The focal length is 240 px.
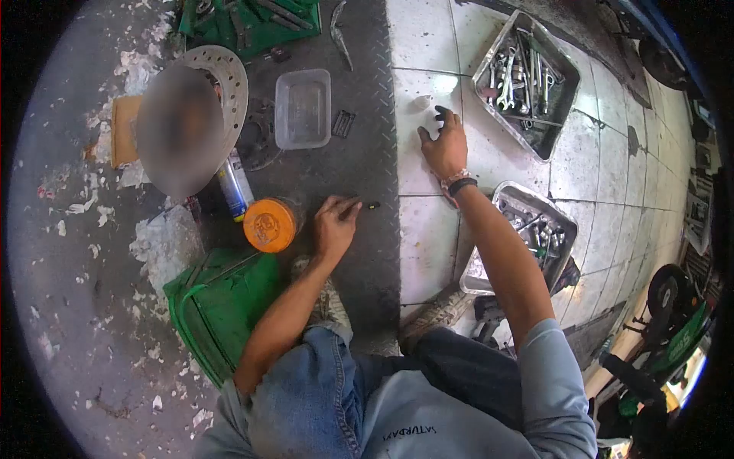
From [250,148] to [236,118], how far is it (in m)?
0.286

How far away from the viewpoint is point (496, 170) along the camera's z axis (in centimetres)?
50.9

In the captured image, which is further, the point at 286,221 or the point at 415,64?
the point at 415,64

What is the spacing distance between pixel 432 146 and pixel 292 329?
0.417 metres

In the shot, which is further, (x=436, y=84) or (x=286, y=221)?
(x=436, y=84)

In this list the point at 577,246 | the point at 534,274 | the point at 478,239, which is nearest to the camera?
the point at 534,274

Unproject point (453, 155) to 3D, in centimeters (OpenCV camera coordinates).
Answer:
(15.4, -13.1, 39.5)

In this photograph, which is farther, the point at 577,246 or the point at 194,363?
the point at 577,246

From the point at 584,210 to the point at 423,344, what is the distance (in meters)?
0.694

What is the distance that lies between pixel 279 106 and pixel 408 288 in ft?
1.807

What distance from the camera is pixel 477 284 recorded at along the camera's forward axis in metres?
0.541

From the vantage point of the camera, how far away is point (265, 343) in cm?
32.3

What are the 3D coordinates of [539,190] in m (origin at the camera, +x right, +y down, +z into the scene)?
(0.476, -0.104, 0.526)

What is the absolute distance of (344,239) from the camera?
1.580 ft

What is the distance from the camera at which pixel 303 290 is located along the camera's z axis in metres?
0.410

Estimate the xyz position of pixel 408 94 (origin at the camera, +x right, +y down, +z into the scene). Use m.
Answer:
(0.088, -0.297, 0.461)

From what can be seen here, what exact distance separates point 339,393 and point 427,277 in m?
0.424

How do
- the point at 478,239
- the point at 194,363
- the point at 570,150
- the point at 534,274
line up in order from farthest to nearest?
the point at 570,150 → the point at 194,363 → the point at 478,239 → the point at 534,274

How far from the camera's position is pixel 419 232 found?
56.2 centimetres

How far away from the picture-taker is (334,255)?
476mm

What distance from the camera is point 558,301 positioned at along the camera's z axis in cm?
64.9

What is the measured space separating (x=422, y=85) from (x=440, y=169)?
221mm

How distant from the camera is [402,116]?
478 millimetres
